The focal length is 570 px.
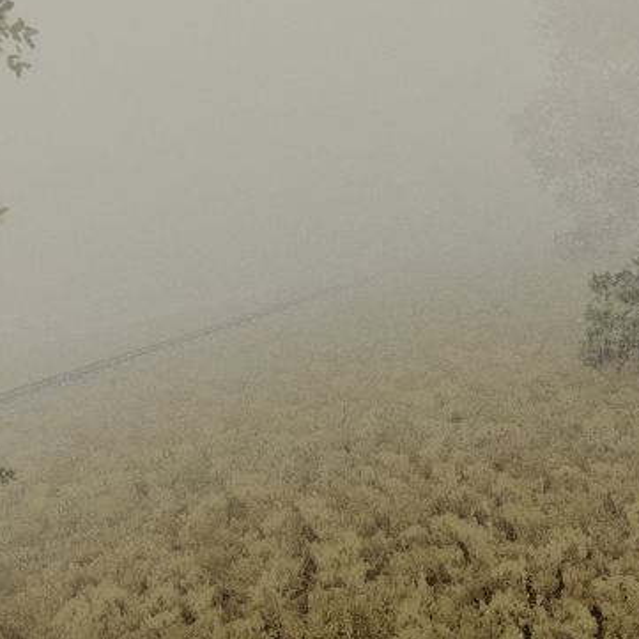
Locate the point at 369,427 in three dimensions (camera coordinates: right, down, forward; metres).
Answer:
(1.19, 2.59, 13.24)

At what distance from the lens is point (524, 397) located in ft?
44.8

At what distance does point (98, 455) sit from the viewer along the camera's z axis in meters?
16.0

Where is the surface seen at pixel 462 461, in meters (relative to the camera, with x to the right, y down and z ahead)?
(2.89, 2.88, 11.11)

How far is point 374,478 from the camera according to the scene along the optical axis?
1091cm

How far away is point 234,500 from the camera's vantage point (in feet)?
38.2

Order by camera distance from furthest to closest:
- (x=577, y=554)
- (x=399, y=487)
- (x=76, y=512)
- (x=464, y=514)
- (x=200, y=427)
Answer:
1. (x=200, y=427)
2. (x=76, y=512)
3. (x=399, y=487)
4. (x=464, y=514)
5. (x=577, y=554)

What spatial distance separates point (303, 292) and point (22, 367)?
25.2 metres

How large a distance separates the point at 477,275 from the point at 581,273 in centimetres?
1091

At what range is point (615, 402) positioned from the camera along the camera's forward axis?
40.3ft

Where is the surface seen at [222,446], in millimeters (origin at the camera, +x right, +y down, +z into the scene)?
(-2387, 3208, 14085)

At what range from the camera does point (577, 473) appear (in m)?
10.1

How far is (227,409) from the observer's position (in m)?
17.4

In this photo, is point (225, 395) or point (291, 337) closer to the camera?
point (225, 395)

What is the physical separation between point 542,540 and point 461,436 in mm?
4787

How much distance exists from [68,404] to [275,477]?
14.9 m

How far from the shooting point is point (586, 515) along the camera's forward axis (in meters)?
7.88

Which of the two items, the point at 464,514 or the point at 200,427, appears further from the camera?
the point at 200,427

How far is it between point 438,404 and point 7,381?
27.2 metres

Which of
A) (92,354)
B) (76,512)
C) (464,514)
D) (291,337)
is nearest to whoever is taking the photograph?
(464,514)
